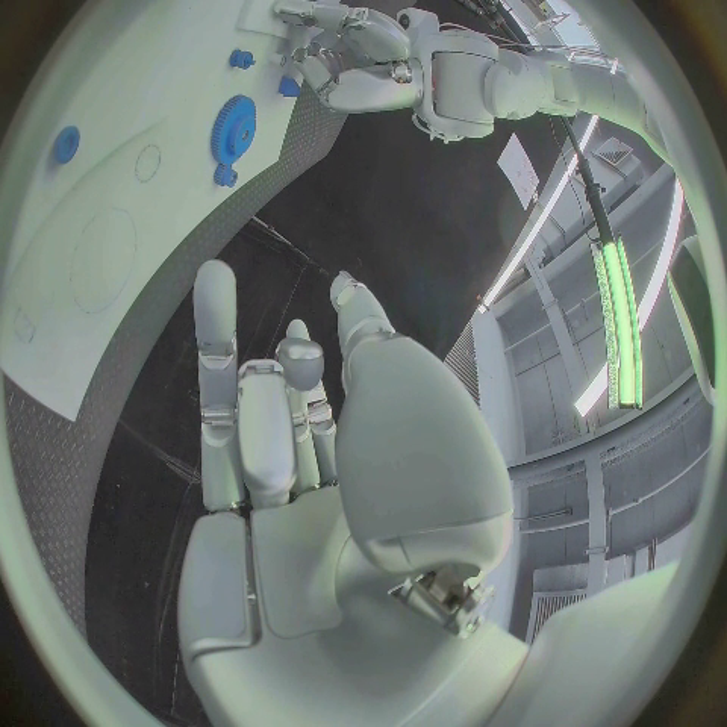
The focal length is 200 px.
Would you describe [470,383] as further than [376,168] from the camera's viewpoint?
Yes

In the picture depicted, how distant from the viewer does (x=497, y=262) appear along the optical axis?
95.7cm

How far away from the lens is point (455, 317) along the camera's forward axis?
1111 mm

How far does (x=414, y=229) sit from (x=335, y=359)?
0.618 m

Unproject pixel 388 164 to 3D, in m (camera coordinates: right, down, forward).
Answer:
(0.138, -0.700, 0.731)

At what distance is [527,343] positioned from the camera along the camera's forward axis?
237.6cm

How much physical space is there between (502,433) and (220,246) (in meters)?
2.304

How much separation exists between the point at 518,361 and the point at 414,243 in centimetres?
268.7

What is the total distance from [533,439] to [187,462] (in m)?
2.988

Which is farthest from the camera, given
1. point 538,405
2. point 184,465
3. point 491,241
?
point 538,405

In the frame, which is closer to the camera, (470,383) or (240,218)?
(240,218)

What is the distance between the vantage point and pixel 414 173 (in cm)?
75.2

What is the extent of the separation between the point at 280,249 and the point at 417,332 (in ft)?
2.621

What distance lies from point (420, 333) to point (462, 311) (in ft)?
0.926

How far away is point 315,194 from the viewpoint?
77.3 centimetres

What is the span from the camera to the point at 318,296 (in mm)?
853

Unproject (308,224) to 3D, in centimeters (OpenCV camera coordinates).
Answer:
(-22.0, -49.8, 82.5)

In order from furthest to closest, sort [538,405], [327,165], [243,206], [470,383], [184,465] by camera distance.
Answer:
[538,405] > [470,383] > [327,165] > [184,465] > [243,206]

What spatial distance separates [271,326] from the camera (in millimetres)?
735

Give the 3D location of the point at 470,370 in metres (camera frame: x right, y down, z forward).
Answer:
(1.021, 0.054, 1.679)

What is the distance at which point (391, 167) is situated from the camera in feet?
2.421

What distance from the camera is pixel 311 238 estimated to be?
0.851 metres

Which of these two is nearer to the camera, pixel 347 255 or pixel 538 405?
pixel 347 255
